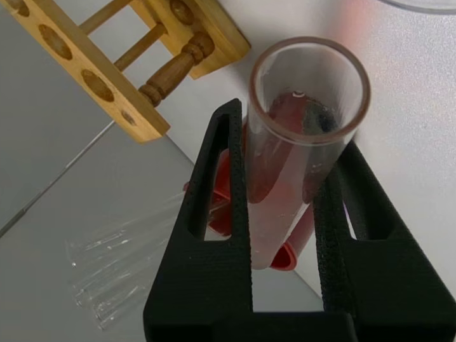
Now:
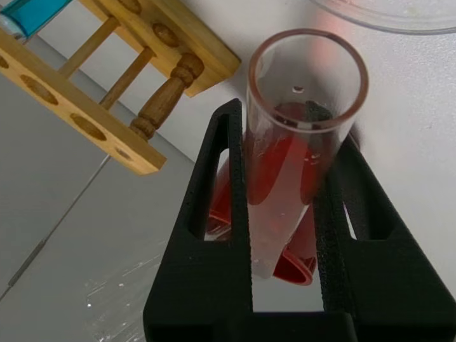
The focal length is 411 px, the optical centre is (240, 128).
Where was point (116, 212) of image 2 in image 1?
[101, 191]
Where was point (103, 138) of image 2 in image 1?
[111, 99]
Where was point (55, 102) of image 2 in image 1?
[69, 57]
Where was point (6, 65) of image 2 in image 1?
[26, 13]
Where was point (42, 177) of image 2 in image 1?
[31, 145]
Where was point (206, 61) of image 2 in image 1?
[218, 41]
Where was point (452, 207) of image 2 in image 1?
[435, 212]
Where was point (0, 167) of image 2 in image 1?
out of view
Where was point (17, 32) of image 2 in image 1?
out of view
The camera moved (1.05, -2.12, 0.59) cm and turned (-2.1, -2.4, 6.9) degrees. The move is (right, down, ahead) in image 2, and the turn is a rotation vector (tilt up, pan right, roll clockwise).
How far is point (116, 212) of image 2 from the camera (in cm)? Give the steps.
Same point in image 1: (101, 191)
Lens distortion: small
Corrected for the turn = (101, 191) rotated by (2.1, 2.4, -6.9) degrees = (128, 190)
Parallax in y = 190 - 212 = -22 px
Pixels from centre = 190 - 128 = 62 px
Depth = (focal length × move down - pixels from centre × move ahead) / parallax = (411 × (-2.12) - 62 × 0.59) / (-22) = (-871.32 - 36.58) / (-22) = -907.9 / (-22) = 41.3 cm
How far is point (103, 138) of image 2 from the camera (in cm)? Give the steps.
Same point in image 1: (111, 99)
Lens distortion: small
Corrected for the turn = (111, 99) rotated by (2.1, 2.4, -6.9) degrees = (126, 99)
Parallax in y = 99 - 138 = -39 px
Pixels from centre = 99 - 128 = -29 px
Depth = (focal length × move down - pixels from centre × move ahead) / parallax = (411 × (-2.12) - (-29) × 0.59) / (-39) = (-871.32 - (-17.11)) / (-39) = -854.21 / (-39) = 21.9 cm
